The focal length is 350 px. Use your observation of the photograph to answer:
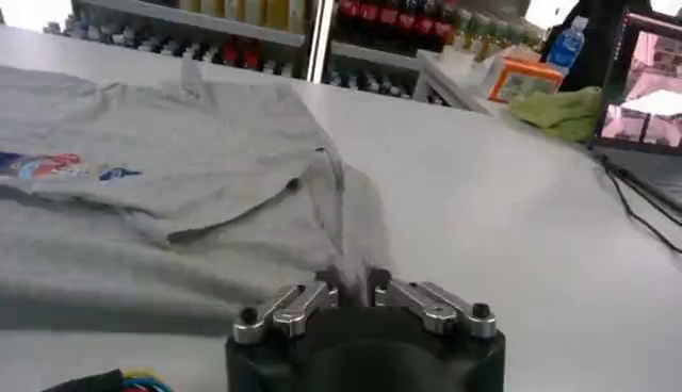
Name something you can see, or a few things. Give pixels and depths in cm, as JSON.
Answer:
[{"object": "shirt", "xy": [161, 203], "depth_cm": 26.5}]

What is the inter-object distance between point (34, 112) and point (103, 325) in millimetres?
282

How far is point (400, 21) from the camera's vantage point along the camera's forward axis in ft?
4.194

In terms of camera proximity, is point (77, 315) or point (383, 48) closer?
point (77, 315)

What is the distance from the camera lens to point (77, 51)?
1.636 ft

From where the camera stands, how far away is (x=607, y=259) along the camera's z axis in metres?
0.362

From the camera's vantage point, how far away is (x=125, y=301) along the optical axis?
20.0 cm

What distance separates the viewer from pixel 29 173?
10.76 inches

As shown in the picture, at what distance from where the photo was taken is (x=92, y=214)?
0.829ft

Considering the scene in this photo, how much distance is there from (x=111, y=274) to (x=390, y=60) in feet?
4.209

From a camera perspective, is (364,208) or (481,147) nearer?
(364,208)

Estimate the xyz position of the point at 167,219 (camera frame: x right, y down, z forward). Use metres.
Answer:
(-0.130, 0.013, 0.257)

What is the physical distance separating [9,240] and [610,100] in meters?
0.830

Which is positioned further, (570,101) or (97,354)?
(570,101)

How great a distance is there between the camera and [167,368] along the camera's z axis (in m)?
0.182

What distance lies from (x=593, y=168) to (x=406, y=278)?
49.3cm

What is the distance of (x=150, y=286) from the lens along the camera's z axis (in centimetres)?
21.0

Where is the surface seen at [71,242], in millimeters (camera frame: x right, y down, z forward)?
(-171, 25, 218)
